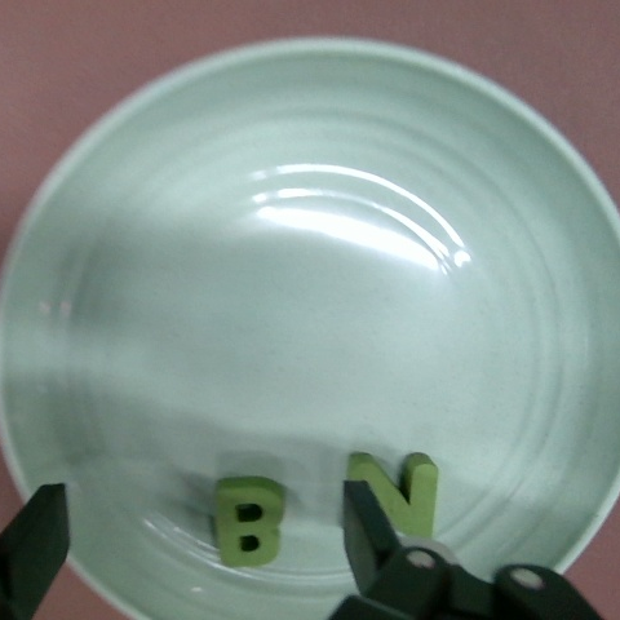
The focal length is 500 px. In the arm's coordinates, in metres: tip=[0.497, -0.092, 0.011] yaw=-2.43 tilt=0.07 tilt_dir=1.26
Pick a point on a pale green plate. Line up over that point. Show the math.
Pale green plate: at (314, 299)
Where the gripper would land: (209, 473)
Gap right in the picture ≈ 0.037 m
Gap up in the picture ≈ 0.062 m
Picture right, in the arm's axes = (cos(yaw), sin(yaw)) = (cos(-2.43), sin(-2.43)) = (-0.757, -0.653)
Picture up, in the arm's axes = (-sin(yaw), cos(yaw)) = (0.653, -0.757)
Move = gap right × picture right + gap up × picture up = 0.037 × (-0.757, -0.653) + 0.062 × (0.653, -0.757) = (0.012, -0.071) m
New position = tip + move = (0.497, -0.092) + (0.012, -0.071) = (0.509, -0.163) m
Distance to move = √(0.012² + (-0.071)²) = 0.072 m
Already lined up (within 0.02 m)? 0.072 ≥ 0.02, so no
